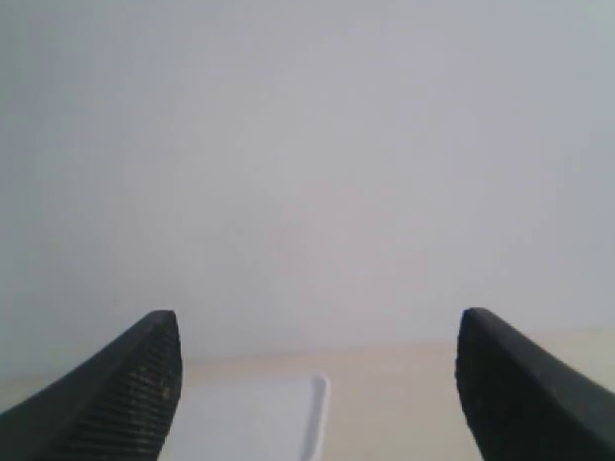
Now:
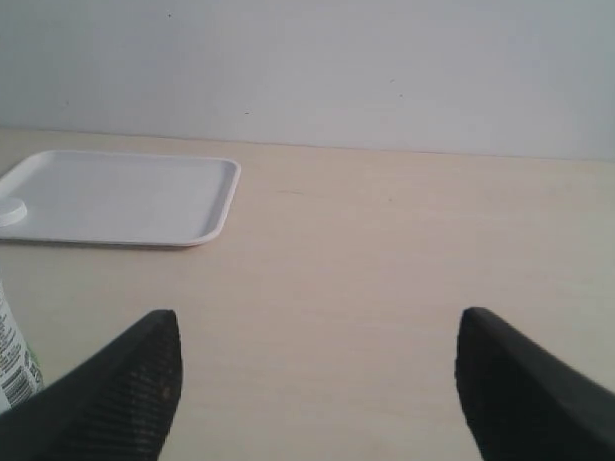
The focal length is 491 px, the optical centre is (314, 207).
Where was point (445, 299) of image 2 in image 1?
out of view
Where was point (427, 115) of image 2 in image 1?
[516, 313]
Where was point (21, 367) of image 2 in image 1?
out of view
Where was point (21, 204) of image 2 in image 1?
out of view
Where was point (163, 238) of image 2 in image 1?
out of view
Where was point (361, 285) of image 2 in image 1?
out of view
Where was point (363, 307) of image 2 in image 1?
out of view
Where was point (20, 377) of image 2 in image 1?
out of view
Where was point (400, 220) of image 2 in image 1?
hidden
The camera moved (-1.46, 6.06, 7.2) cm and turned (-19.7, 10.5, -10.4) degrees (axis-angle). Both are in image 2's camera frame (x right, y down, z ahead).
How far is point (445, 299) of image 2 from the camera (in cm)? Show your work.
Same point in image 1: out of view, so can't triangulate
Estimated depth ≈ 42.7 cm
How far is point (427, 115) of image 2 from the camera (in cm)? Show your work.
Same point in image 1: (516, 313)
Lens distortion: small
With the camera's turn undone = (516, 313) rotated by (19.7, -10.5, 10.4) degrees = (408, 166)
Parallax in y = 166 - 115 = 51 px
Pixels from centre = 166 - 207 = -41 px
Depth = (focal length * move down - pixels from centre * move ahead) / parallax = (491 * 6.06 - (-41) * 7.2) / 51 = (2975.46 - (-295.2)) / 51 = 3270.66 / 51 = 64.1 cm
